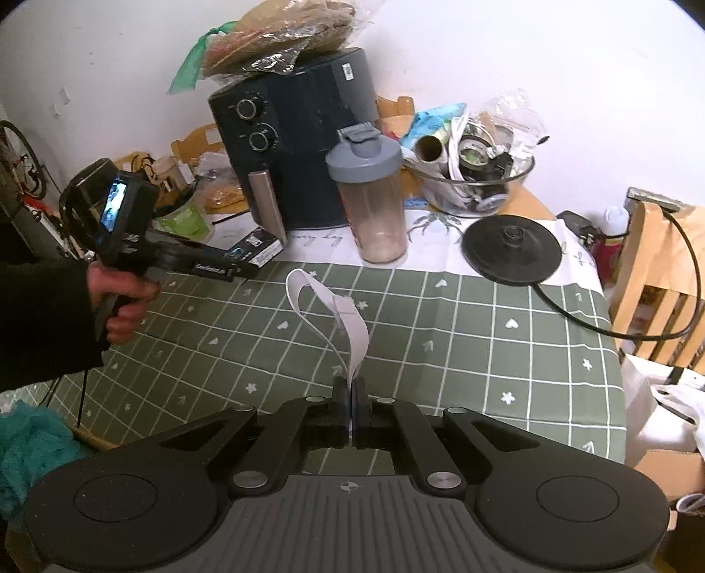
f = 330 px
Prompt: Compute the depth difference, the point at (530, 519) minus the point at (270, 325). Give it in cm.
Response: -38.0

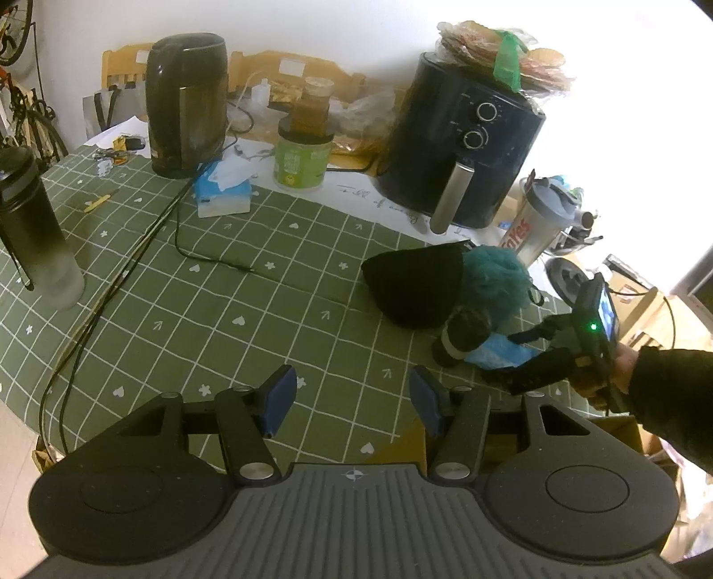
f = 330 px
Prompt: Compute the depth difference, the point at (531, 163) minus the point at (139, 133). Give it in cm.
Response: 17.8

